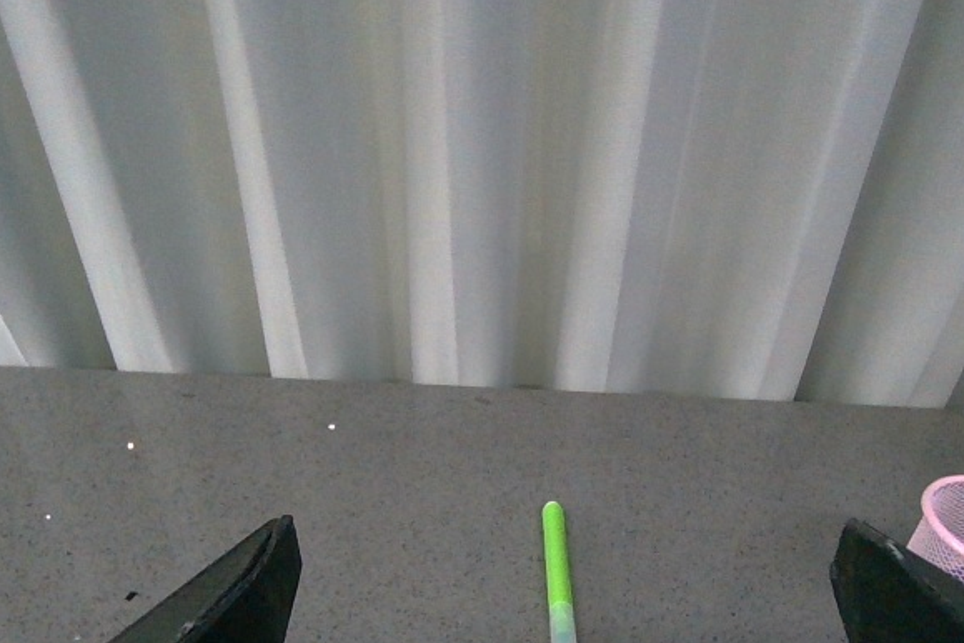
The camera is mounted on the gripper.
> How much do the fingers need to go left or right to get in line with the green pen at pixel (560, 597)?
Looks like 3.1 centimetres right.
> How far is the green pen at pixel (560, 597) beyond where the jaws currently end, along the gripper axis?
23.1 centimetres from the fingertips.
